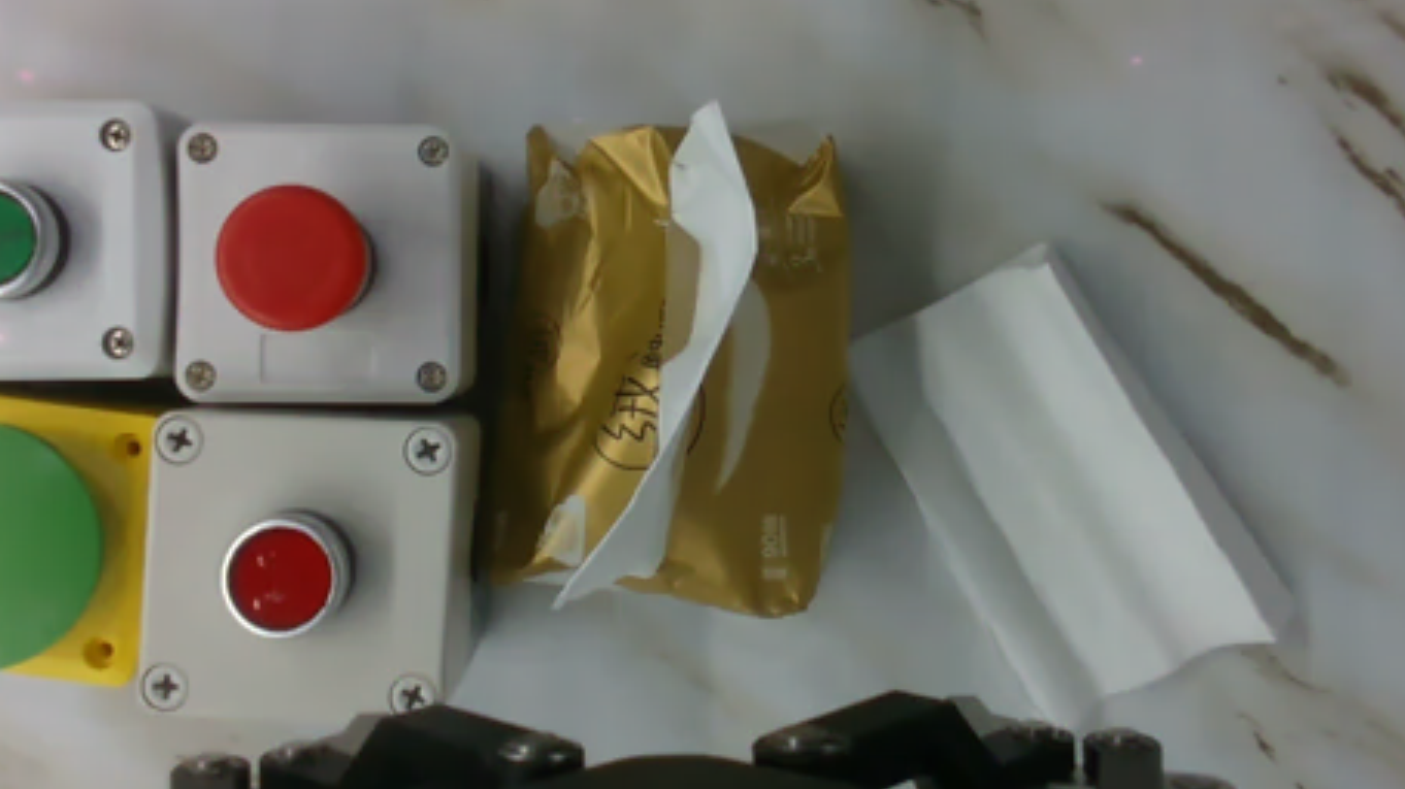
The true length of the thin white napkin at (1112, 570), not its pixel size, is one hundred twenty-nine millimetres.
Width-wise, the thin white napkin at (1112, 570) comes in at seventy-six millimetres.
